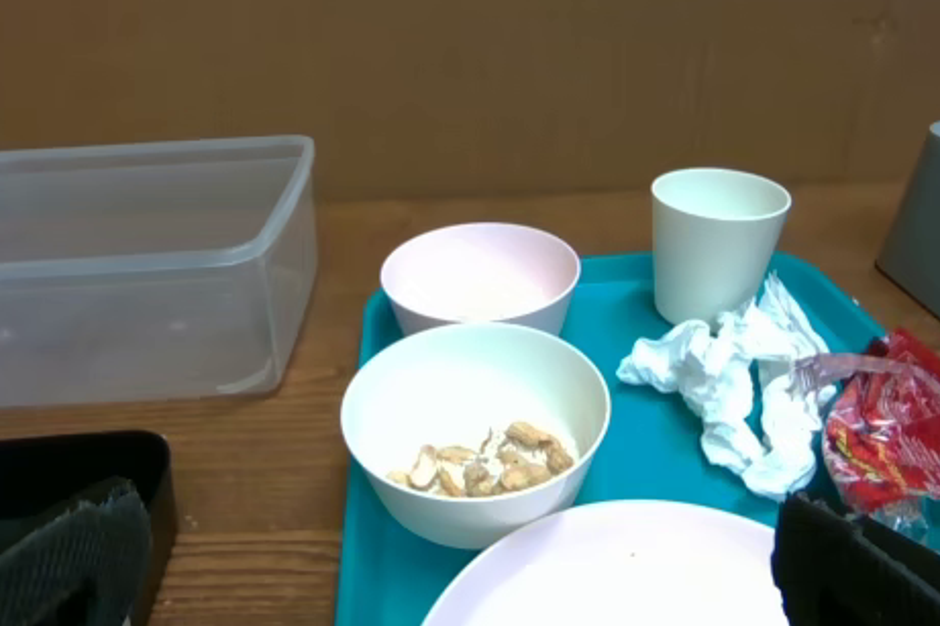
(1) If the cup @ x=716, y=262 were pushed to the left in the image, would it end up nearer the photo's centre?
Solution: yes
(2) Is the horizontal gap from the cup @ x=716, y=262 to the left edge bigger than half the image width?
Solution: yes
